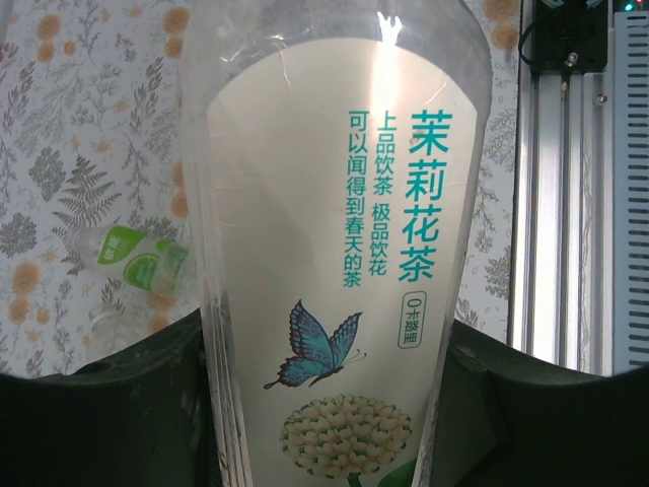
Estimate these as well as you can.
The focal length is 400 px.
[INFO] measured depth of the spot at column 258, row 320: 3in
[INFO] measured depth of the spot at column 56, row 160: 21in
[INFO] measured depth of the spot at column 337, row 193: 3in
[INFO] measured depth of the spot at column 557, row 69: 16in
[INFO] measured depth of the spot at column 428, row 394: 4in
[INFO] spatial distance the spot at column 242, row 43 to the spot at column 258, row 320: 2in
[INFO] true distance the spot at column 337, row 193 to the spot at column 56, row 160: 23in
